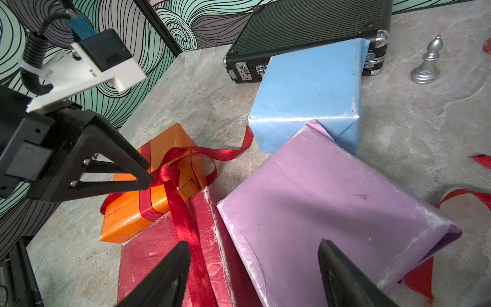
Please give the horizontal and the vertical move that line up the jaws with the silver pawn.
0.248 meters to the right; 0.072 meters up
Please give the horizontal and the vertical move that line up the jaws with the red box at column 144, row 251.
0.123 meters to the left; 0.095 meters down
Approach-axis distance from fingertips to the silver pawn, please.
Approx. 0.206 meters
